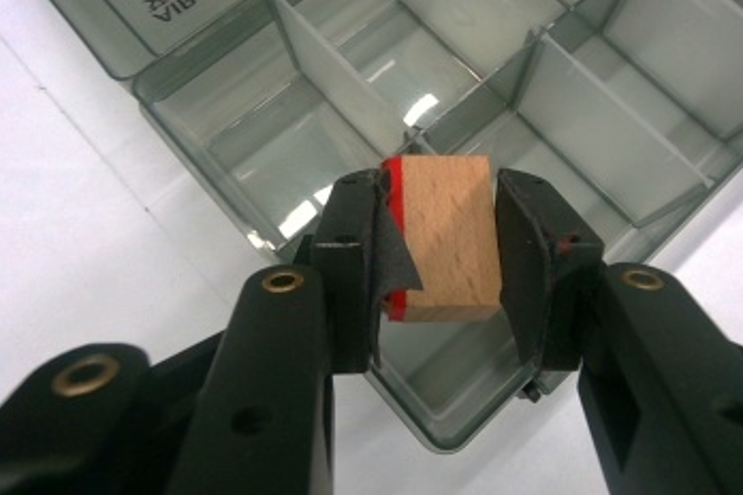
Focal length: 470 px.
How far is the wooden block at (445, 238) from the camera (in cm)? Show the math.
True size: about 1.9 cm
Opposite edges: (404, 238), (496, 238)
Size in pixels = 496 - 404 = 92 px
Depth = focal length * true size / size in pixels = 470 * 1.9 / 92 = 9.7 cm
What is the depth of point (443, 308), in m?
0.096
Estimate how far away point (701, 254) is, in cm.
16.1
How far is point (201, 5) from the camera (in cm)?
15.8
